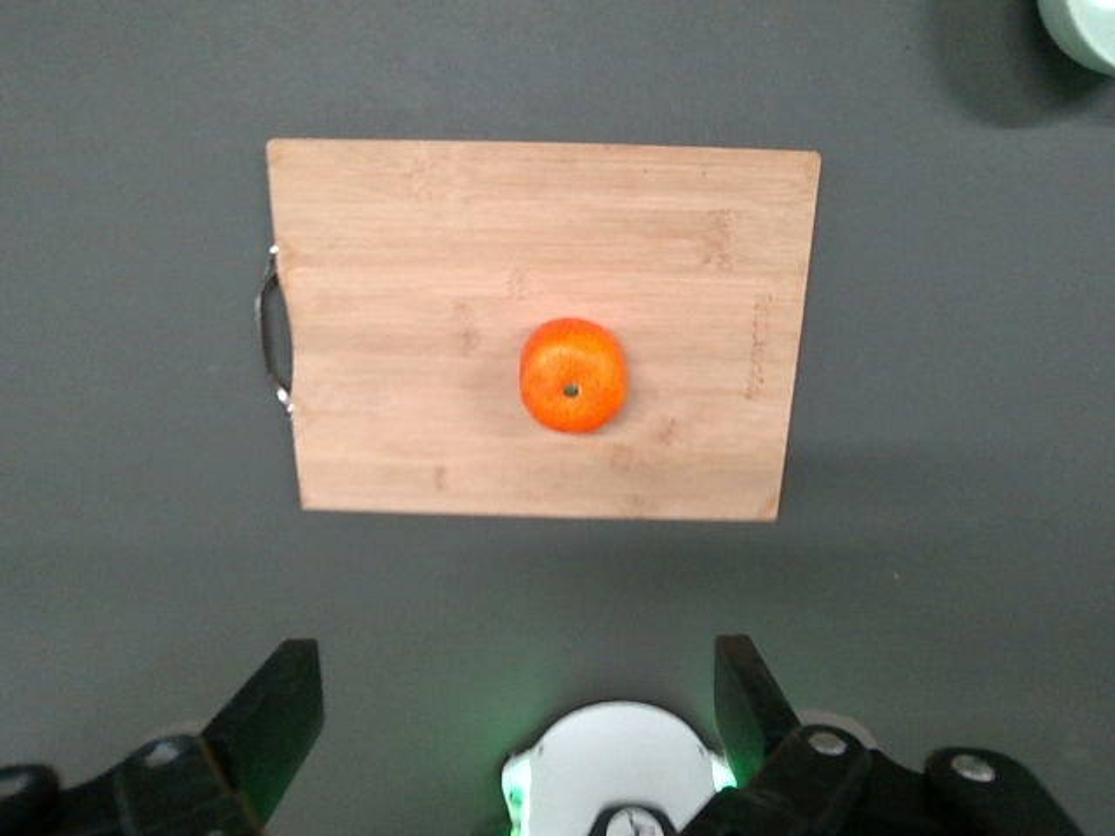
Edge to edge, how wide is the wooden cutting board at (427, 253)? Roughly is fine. 323 mm
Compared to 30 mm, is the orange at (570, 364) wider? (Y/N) Y
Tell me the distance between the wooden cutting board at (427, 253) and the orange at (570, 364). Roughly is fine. 118 mm
